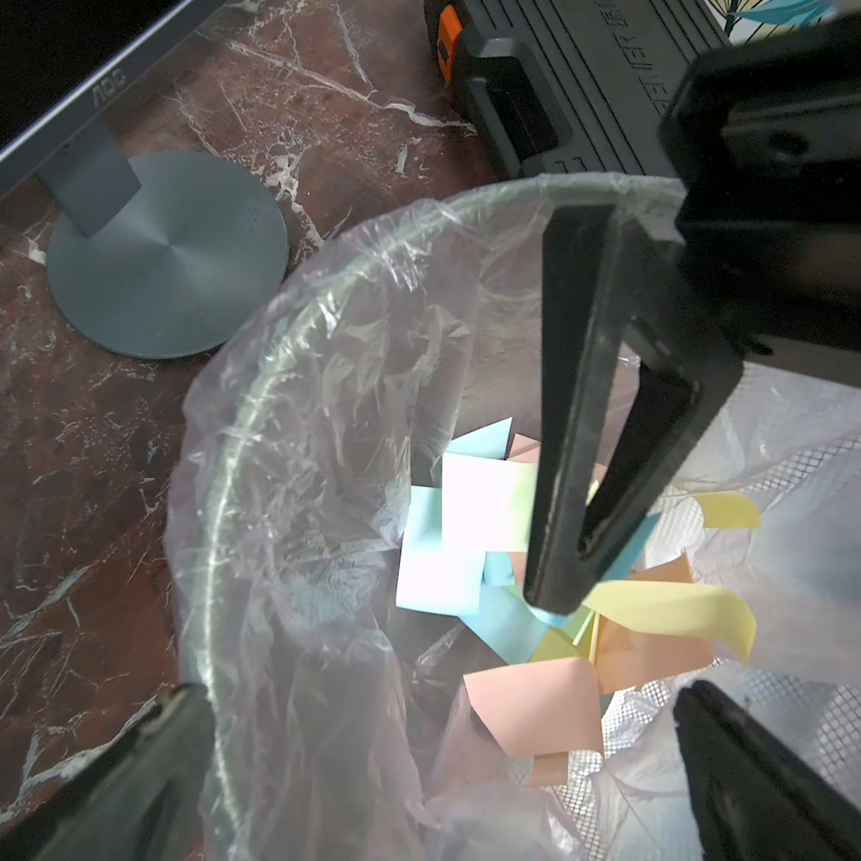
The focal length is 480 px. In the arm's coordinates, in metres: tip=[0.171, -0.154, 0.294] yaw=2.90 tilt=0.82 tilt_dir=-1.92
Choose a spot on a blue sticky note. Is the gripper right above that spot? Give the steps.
Blue sticky note: at (503, 623)
Where the gripper would land: (399, 636)
Gap right in the image ≈ 0.059 m
Gap up in the image ≈ 0.010 m
Image right, in the arm's axes = (cos(yaw), sin(yaw)) = (cos(2.90), sin(2.90)) = (-0.971, 0.239)
Image up, in the arm's axes = (-sin(yaw), cos(yaw)) = (-0.239, -0.971)
Move = gap right * image right + gap up * image up = 0.059 * (-0.971, 0.239) + 0.010 * (-0.239, -0.971) = (-0.060, 0.004) m
Target = tip + move = (0.171, -0.154) + (-0.060, 0.004) = (0.111, -0.150) m
Length of the move = sqrt((-0.060)^2 + 0.004^2) = 0.060 m
Lined up (within 0.02 m)? 0.060 >= 0.02, so no
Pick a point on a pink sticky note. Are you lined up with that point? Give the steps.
Pink sticky note: at (537, 704)
Where the gripper would land: (399, 636)
Gap right in the image ≈ 0.071 m
Gap up in the image ≈ -0.028 m
Image right, in the arm's axes = (cos(yaw), sin(yaw)) = (cos(2.90), sin(2.90)) = (-0.971, 0.239)
Image up, in the arm's axes = (-sin(yaw), cos(yaw)) = (-0.239, -0.971)
Move = gap right * image right + gap up * image up = 0.071 * (-0.971, 0.239) + (-0.028) * (-0.239, -0.971) = (-0.062, 0.044) m
Target = tip + move = (0.171, -0.154) + (-0.062, 0.044) = (0.109, -0.110) m
Length of the move = sqrt((-0.062)^2 + 0.044^2) = 0.076 m
Lined up (within 0.02 m)? 0.076 >= 0.02, so no
